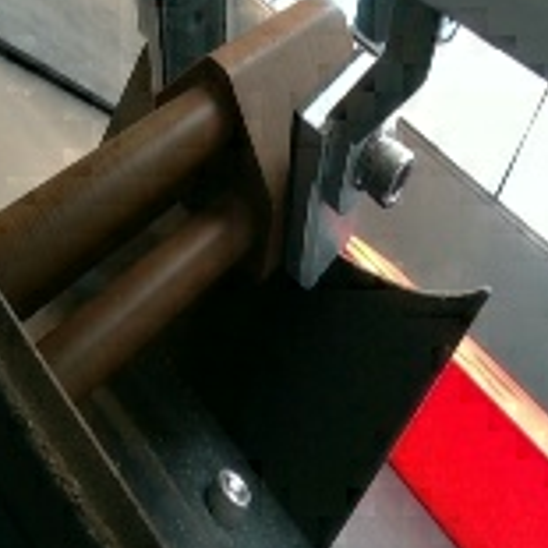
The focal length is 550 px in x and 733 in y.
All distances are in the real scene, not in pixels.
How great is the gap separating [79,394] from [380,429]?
0.261ft

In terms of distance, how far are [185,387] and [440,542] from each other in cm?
14.4

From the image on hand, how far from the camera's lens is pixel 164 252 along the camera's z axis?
111 millimetres

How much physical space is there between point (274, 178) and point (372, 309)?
0.142 feet

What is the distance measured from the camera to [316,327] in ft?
0.50

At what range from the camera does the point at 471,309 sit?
0.456 ft

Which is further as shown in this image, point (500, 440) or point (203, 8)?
point (500, 440)

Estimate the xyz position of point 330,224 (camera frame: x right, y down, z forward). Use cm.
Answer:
(1.3, -0.8, 12.9)

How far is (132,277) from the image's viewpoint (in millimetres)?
107

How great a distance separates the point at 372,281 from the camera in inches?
5.78

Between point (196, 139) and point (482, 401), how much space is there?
19.6cm

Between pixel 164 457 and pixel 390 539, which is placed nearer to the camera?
pixel 164 457

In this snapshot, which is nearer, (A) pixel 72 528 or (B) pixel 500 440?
(A) pixel 72 528

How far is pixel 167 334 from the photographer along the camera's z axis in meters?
0.17

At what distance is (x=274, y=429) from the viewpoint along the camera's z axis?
15.5 centimetres

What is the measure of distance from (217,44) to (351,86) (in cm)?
4.8

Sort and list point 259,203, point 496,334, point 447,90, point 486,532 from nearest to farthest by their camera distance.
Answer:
point 259,203 → point 486,532 → point 496,334 → point 447,90

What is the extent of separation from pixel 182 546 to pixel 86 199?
2.25 inches

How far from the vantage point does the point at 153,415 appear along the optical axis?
142 mm

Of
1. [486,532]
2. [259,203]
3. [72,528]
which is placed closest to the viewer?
[72,528]

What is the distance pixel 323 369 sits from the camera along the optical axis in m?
0.15

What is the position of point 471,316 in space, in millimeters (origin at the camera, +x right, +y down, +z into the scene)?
(48, 8, 139)

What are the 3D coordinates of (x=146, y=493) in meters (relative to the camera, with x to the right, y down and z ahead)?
(-0.028, 0.036, 0.117)
